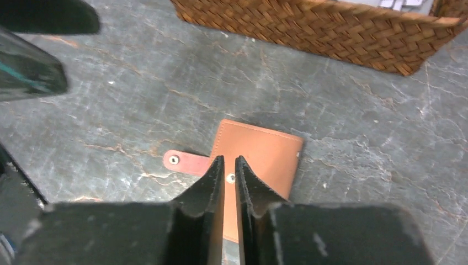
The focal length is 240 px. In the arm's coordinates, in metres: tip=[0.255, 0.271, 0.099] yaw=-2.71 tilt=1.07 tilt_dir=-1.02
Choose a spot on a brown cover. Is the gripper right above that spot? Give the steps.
Brown cover: at (269, 147)
Where the gripper would land: (250, 165)
Offset right in the picture ≈ 0.021 m
Offset up in the picture ≈ 0.016 m
Picture right, in the arm's axes = (cos(yaw), sin(yaw)) = (cos(-2.71), sin(-2.71)) = (-0.908, -0.418)
Picture up, in the arm's axes = (-sin(yaw), cos(yaw)) = (0.418, -0.908)
Move = offset right × picture right + offset up × picture up = 0.021 × (-0.908, -0.418) + 0.016 × (0.418, -0.908) = (-0.012, -0.023) m
Goal = tip + move = (0.255, 0.271) + (-0.012, -0.023) = (0.243, 0.248) m
Length of the move = √((-0.012)² + (-0.023)²) = 0.026 m
Lined up (within 0.02 m)? 0.026 ≥ 0.02, so no
